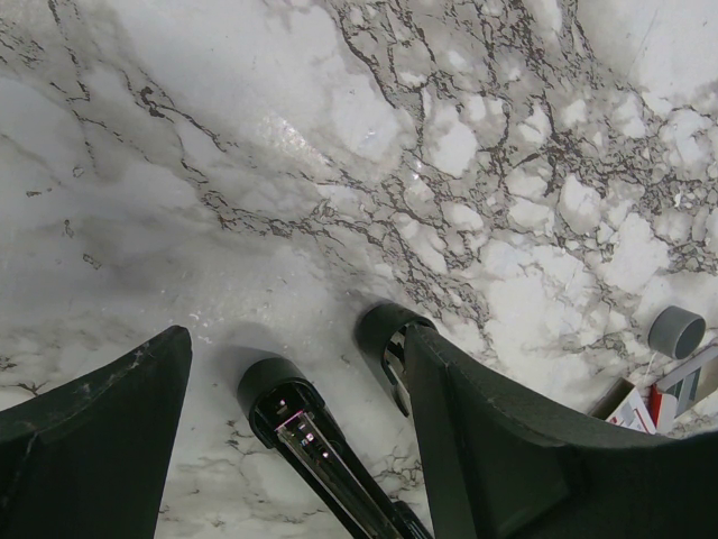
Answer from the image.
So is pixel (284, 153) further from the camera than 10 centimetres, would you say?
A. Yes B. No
A. Yes

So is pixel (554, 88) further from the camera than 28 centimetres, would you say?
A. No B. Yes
A. No

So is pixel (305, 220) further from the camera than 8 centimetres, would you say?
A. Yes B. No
A. Yes

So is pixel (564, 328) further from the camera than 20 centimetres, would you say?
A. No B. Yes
B. Yes

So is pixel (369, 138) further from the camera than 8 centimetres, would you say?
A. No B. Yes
B. Yes

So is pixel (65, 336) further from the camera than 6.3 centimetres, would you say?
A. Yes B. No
A. Yes

